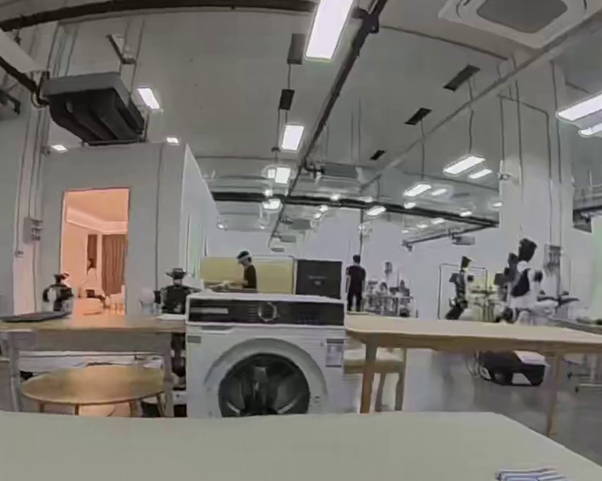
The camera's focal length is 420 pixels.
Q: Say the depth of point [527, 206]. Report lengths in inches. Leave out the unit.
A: 242.0
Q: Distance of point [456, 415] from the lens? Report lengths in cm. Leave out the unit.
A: 101.4
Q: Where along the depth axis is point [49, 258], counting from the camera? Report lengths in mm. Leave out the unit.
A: 5891
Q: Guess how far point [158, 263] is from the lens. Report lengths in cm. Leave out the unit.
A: 614.2
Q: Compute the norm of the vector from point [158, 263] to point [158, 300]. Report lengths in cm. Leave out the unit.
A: 351.6
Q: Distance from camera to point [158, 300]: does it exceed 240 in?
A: Nope.
